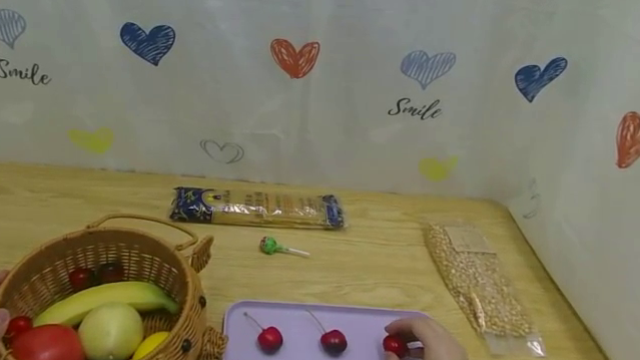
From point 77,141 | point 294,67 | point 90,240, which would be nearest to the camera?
point 90,240

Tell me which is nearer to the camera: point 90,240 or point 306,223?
point 90,240

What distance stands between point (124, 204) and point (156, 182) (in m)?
0.081

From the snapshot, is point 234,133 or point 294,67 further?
point 234,133

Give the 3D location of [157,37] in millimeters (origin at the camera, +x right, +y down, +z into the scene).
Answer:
(-227, -219, 608)

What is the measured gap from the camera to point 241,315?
0.661 meters

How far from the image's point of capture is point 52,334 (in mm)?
511

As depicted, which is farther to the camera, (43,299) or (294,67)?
(294,67)

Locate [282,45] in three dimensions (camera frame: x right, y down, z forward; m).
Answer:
(-0.052, -0.211, 0.639)

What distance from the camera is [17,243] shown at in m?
0.671

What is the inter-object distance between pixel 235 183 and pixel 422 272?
35.7cm

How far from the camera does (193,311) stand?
0.513m

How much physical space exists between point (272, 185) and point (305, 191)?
61 mm

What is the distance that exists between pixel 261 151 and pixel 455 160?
1.164 ft

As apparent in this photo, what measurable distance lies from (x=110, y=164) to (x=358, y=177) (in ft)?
1.522

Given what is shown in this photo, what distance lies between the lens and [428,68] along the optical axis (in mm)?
704

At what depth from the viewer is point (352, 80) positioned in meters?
0.706

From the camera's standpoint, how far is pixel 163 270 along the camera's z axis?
24.96 inches

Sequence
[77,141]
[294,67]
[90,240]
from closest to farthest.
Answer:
[90,240]
[294,67]
[77,141]

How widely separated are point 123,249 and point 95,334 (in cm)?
12.9

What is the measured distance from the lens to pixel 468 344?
731mm

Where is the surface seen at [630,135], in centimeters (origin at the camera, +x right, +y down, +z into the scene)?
(40.2, -6.8, 65.7)

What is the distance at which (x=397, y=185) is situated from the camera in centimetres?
92.5
